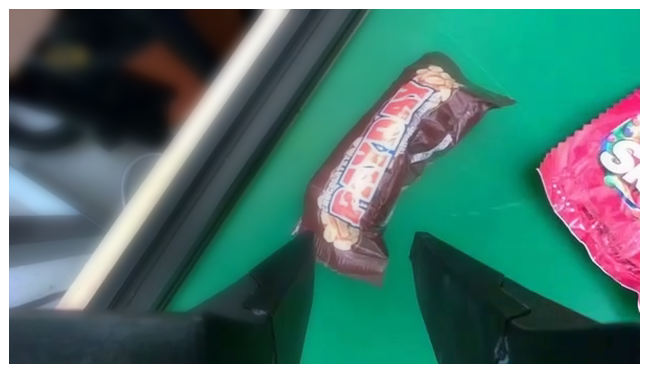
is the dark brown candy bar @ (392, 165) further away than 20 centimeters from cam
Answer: Nope
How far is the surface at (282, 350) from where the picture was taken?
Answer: Measured from the camera, the surface at (282, 350) is 6.6 centimeters away.
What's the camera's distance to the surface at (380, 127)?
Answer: Relative to the camera, the surface at (380, 127) sits at a depth of 11.8 centimeters.
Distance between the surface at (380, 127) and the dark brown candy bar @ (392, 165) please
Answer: The direct distance between the surface at (380, 127) and the dark brown candy bar @ (392, 165) works out to 1.5 centimeters.
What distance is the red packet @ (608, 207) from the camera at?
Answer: Relative to the camera, the red packet @ (608, 207) sits at a depth of 13.1 centimeters.
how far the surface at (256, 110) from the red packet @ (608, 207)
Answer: The 3D distance between the surface at (256, 110) and the red packet @ (608, 207) comes to 14.2 centimeters.
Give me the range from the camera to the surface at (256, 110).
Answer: Seen from the camera, the surface at (256, 110) lies at a depth of 12.8 centimeters.
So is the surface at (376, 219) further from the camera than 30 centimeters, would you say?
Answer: Nope
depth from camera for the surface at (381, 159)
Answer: The surface at (381, 159) appears at a camera distance of 11.3 centimeters.
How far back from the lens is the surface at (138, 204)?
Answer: Looking through the camera, the surface at (138, 204) is about 13.5 centimeters away.
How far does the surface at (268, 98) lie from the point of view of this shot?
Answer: The depth of the surface at (268, 98) is 12.8 centimeters.
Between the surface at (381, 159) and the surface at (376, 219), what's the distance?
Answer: The 3D distance between the surface at (381, 159) and the surface at (376, 219) comes to 2.0 centimeters.
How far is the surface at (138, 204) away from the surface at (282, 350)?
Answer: distance from the surface at (138, 204) to the surface at (282, 350) is roughly 9.8 centimeters
